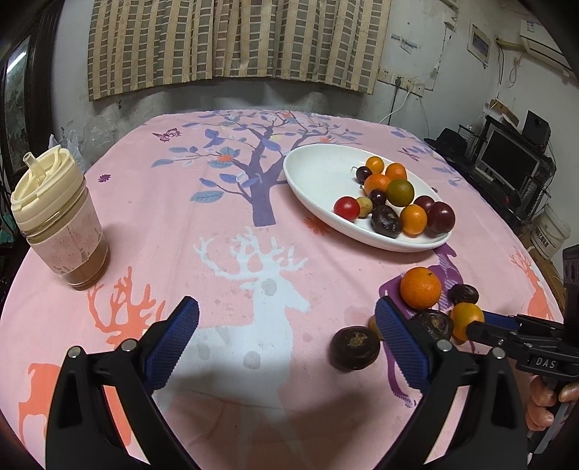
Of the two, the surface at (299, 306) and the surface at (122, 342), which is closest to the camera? the surface at (122, 342)
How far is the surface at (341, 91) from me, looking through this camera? 94.8 centimeters
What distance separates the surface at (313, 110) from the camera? 101.2 centimeters
